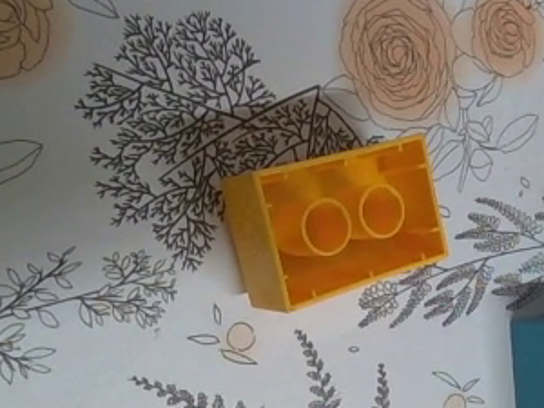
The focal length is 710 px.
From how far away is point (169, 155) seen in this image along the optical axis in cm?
17.0

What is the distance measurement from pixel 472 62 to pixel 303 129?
0.063 metres

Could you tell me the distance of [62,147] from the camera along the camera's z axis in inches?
6.27

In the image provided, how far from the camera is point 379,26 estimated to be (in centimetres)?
19.9

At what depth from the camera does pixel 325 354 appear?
7.26 inches

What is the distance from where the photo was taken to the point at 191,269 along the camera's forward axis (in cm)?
17.0

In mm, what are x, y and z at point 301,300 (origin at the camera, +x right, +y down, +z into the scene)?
(7, 21, 157)

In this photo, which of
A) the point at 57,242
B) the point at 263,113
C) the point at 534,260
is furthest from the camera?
the point at 534,260

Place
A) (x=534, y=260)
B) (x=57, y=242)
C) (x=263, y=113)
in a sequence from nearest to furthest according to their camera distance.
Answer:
1. (x=57, y=242)
2. (x=263, y=113)
3. (x=534, y=260)

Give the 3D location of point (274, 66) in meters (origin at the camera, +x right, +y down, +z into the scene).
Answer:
(0.001, -0.034, 0.183)

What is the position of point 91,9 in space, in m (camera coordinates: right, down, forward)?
(-0.040, -0.042, 0.164)

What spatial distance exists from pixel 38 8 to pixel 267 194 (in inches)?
2.47

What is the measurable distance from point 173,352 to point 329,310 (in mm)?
44

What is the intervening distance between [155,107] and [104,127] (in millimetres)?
13

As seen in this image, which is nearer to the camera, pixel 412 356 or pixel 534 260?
pixel 412 356

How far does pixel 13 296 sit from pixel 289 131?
0.077 meters

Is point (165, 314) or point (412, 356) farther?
point (412, 356)

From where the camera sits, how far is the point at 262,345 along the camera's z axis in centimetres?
17.7

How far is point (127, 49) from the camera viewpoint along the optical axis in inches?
6.58

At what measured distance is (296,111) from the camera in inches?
7.30

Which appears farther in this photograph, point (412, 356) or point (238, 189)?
point (412, 356)

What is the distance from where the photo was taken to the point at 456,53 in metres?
0.210
